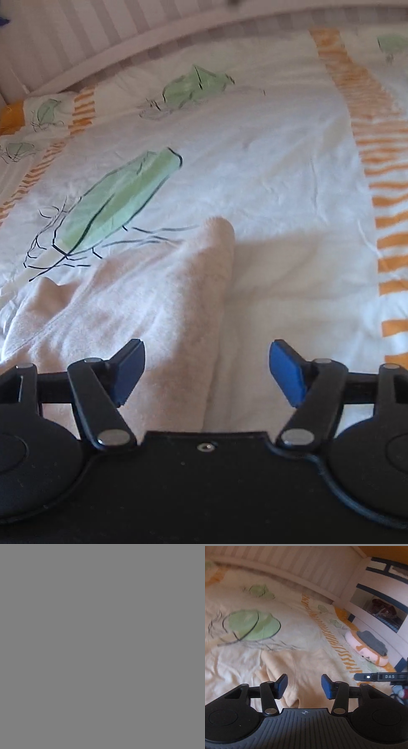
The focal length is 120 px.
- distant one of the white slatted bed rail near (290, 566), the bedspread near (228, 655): the white slatted bed rail
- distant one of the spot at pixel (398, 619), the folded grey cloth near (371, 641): the spot at pixel (398, 619)
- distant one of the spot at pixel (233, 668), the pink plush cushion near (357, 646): the pink plush cushion near (357, 646)
